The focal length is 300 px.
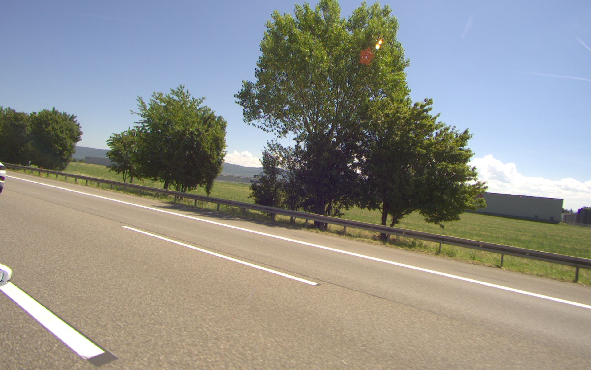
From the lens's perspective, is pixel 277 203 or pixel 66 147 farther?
pixel 66 147

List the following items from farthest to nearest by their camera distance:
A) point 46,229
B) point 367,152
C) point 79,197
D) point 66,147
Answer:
1. point 66,147
2. point 367,152
3. point 79,197
4. point 46,229

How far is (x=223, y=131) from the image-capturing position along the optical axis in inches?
1157

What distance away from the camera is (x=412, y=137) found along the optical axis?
52.5 feet

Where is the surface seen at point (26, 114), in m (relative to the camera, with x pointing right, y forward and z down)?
(-44.29, 49.66, -12.33)

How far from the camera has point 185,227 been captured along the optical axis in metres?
9.98

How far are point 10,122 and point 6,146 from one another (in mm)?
3719

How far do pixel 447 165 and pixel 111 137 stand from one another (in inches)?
1333

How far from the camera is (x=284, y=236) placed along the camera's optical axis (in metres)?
11.1

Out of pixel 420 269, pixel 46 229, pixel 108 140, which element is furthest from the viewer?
pixel 108 140

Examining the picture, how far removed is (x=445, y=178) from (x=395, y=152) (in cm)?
292

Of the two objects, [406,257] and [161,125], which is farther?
[161,125]

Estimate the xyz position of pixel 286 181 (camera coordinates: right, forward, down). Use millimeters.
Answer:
(-736, 20939, -763)

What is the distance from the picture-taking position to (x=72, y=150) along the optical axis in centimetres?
4440

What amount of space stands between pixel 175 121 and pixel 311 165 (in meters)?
15.3

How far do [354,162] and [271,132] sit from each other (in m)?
6.02

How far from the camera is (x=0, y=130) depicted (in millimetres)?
50514

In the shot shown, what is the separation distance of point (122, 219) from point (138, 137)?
22698 millimetres

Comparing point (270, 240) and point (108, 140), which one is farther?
point (108, 140)

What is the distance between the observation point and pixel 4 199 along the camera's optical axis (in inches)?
437

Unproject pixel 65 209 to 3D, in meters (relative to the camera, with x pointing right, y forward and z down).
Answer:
(-8.05, 10.56, 0.53)

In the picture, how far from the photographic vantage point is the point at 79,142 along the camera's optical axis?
154 feet

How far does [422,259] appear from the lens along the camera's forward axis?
9.91 meters
